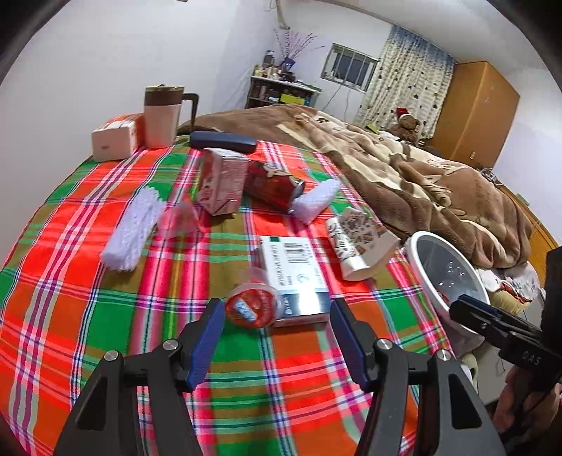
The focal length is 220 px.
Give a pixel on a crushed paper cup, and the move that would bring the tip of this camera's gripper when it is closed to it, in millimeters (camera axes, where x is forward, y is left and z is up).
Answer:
(359,242), offset (129, -102, 39)

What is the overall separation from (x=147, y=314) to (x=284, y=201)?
0.21 meters

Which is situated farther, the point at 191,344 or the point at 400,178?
the point at 400,178

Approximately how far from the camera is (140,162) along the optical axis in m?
0.31

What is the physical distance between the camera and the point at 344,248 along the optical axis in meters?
0.24

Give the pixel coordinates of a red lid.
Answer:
(252, 309)

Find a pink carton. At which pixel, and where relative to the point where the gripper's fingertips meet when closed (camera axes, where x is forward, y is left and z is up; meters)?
(223, 183), offset (0.093, 0.060, 0.103)

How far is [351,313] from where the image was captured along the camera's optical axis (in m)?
0.10

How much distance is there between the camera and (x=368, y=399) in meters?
0.14

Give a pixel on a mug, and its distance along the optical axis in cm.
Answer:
(163, 115), 32.8 cm

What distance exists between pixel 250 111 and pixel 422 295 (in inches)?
34.45

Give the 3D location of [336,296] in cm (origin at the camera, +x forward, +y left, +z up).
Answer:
(21.5, -6.0, -5.3)

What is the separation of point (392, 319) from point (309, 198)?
0.18 metres

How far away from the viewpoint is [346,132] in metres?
1.11

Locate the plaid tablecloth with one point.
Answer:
(70, 315)

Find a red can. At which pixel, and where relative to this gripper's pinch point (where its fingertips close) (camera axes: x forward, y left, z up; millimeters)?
(272, 185), offset (144, 8, 114)

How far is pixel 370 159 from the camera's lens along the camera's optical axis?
0.88 meters

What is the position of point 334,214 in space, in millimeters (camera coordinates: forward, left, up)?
(328, -87, 49)

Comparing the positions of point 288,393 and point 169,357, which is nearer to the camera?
point 169,357

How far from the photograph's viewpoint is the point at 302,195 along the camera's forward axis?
0.28 m

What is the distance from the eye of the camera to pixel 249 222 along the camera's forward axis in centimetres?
26.5

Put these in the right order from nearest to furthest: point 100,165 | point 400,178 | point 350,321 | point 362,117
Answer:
1. point 350,321
2. point 100,165
3. point 400,178
4. point 362,117

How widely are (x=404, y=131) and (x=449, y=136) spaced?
607 millimetres
